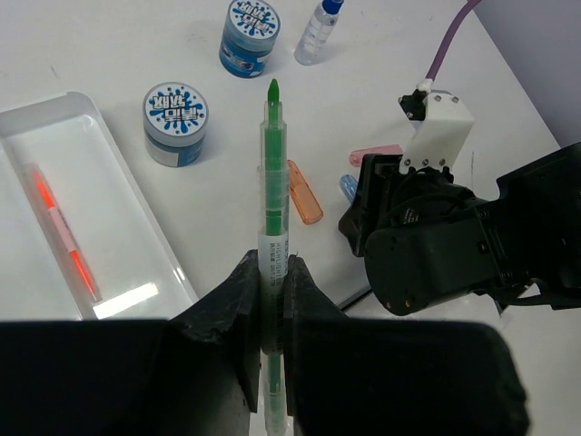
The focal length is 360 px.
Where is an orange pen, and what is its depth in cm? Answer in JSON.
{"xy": [57, 218], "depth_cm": 34.4}
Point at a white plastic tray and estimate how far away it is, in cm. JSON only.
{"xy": [59, 133], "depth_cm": 36.9}
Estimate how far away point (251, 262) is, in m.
0.128
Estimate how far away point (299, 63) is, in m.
0.504
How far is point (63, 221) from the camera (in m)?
0.345
